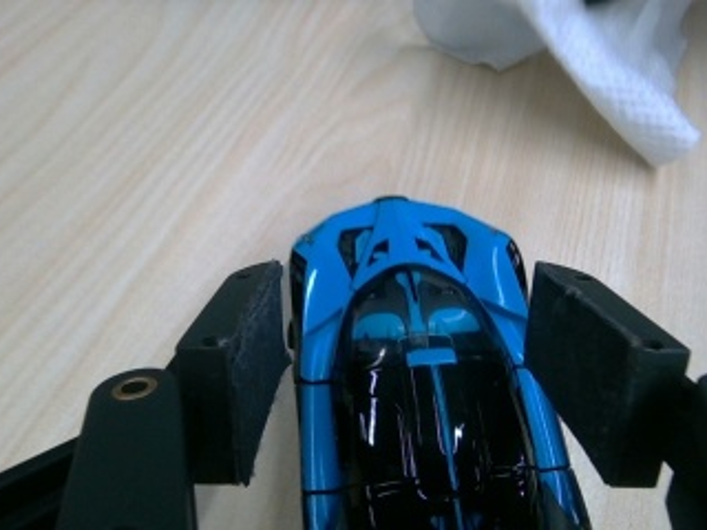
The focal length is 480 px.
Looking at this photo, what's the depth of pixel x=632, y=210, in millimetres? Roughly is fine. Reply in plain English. Around 175 millimeters.
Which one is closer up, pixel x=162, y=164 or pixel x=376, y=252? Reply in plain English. Pixel x=376, y=252.
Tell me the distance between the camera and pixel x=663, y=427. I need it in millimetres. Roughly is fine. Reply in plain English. I'd say 69 millimeters.
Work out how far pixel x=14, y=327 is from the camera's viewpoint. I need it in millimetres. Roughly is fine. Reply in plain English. Around 151 millimeters.
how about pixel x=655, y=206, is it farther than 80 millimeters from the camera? yes
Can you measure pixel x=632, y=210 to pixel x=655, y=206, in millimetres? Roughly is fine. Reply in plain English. Estimated: 10 millimeters.
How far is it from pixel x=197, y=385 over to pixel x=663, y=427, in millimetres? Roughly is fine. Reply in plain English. My estimate is 67 millimeters.
